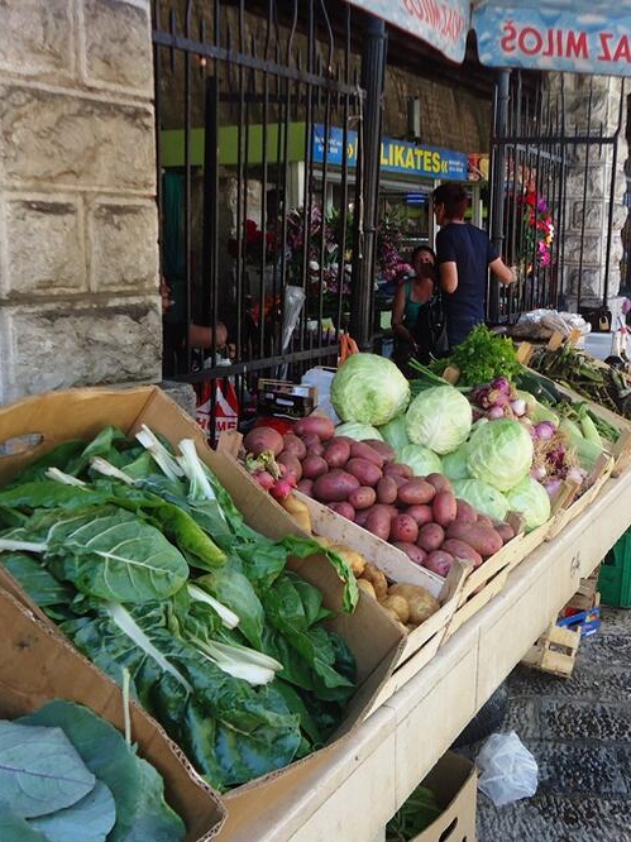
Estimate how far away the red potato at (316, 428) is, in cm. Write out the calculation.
Opposite edges: (292, 427), (334, 429)
Real span ≈ 13.7 cm
Span in the image = √((334 − 292)² + (429 − 427)²) = 42 px
Focal length ≈ 860 px
Depth = focal length × real span / span in the image = 860 × 13.7 / 42 = 280.5 cm
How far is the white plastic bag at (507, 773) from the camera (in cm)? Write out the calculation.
Opposite edges: (507, 731), (507, 805)
Real span ≈ 24.2 cm
Span in the image = 805 − 731 = 74 px
Depth = focal length × real span / span in the image = 860 × 24.2 / 74 = 281.2 cm
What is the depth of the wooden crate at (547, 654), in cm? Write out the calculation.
Opposite edges: (525, 655), (573, 670)
Real span ≈ 20.3 cm
Span in the image = √((573 − 525)² + (670 − 655)²) = 50 px
Depth = focal length × real span / span in the image = 860 × 20.3 / 50 = 349.2 cm
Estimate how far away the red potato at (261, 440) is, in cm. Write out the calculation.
Opposite edges: (243, 442), (284, 442)
Real span ≈ 12.4 cm
Span in the image = 284 − 243 = 41 px
Depth = focal length × real span / span in the image = 860 × 12.4 / 41 = 260.1 cm
